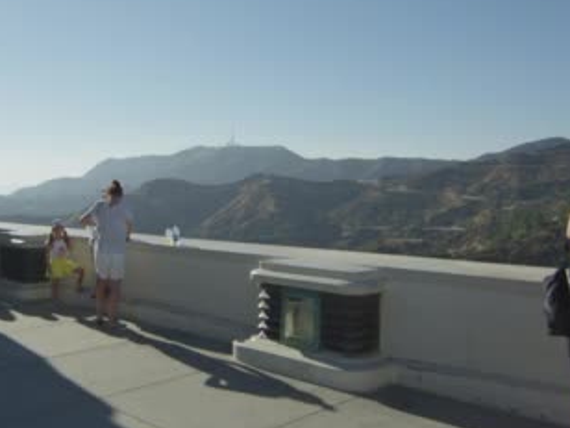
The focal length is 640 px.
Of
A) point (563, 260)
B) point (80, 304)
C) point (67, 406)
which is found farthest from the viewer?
point (80, 304)

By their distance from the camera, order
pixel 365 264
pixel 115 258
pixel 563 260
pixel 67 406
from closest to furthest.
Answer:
pixel 563 260, pixel 67 406, pixel 365 264, pixel 115 258

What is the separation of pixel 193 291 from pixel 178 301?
27 centimetres

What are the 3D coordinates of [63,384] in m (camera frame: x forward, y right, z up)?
(4.96, -1.78, -1.38)

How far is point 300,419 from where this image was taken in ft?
14.5

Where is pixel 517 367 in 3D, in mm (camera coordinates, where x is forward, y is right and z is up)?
(4682, 1585, -1065)

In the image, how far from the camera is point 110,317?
7.12 meters

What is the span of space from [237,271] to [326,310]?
4.75ft

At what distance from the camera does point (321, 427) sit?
170 inches

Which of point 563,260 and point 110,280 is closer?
point 563,260

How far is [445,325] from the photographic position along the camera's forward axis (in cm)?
498

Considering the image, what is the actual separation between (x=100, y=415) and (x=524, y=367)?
116 inches

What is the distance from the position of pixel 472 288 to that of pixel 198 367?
93.4 inches

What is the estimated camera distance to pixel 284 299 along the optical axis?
550 centimetres

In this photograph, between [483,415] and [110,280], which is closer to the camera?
[483,415]

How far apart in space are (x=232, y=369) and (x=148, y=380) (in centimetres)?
76

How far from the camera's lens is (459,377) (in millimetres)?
4907

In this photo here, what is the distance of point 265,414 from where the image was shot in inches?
178

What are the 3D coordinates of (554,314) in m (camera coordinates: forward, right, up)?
(3.64, 1.42, -0.54)

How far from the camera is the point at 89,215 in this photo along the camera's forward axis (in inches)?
268

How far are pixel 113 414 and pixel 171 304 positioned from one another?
272 cm

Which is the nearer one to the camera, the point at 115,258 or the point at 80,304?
the point at 115,258

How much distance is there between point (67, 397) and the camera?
15.3ft
